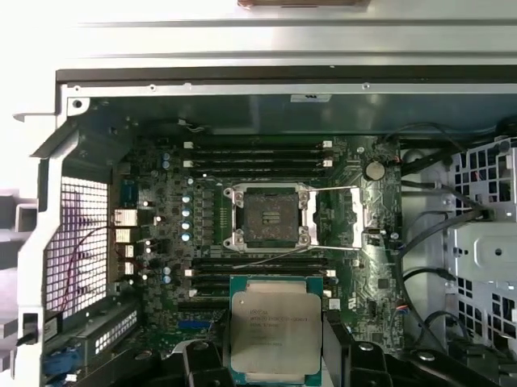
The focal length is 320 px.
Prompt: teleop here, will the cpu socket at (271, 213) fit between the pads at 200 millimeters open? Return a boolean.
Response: true

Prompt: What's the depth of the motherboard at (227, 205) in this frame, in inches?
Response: Roughly 13.8 inches.

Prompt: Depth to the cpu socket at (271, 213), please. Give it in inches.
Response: Somewhere near 13.7 inches.

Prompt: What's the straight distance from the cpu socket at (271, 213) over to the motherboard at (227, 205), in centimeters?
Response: I get 4.9 centimeters.

